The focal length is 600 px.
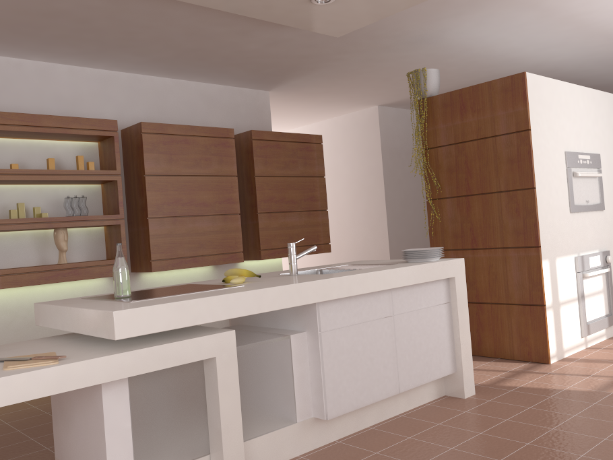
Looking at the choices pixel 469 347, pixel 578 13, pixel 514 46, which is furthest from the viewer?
pixel 514 46

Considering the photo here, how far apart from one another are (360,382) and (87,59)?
334 cm

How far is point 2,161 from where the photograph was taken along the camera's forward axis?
4309 millimetres

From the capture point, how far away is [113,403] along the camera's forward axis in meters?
2.18

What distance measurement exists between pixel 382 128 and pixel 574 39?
2.61 metres

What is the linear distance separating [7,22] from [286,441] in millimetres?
3099

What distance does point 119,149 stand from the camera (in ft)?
16.4

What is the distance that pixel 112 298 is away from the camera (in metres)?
2.52

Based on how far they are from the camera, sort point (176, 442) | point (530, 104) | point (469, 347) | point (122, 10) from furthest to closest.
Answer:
point (530, 104)
point (122, 10)
point (469, 347)
point (176, 442)

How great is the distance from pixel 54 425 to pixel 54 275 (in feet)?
6.26

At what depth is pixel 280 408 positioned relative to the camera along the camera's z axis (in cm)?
269

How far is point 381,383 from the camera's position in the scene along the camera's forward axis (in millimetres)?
3017

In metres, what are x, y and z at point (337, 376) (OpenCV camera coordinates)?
(0.14, 0.69, 2.81)

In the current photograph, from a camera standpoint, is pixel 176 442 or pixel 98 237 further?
pixel 98 237

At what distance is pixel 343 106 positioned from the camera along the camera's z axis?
719 cm

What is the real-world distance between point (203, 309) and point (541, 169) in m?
2.85

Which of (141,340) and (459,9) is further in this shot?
(459,9)

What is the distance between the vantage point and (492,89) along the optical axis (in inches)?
167

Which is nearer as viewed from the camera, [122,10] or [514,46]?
[122,10]

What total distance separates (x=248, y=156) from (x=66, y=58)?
1.75m

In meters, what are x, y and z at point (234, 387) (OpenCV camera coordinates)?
(-0.29, 0.64, 2.42)

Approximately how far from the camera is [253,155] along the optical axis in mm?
5479

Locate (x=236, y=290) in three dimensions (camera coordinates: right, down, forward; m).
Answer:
(-0.29, 0.25, 2.50)
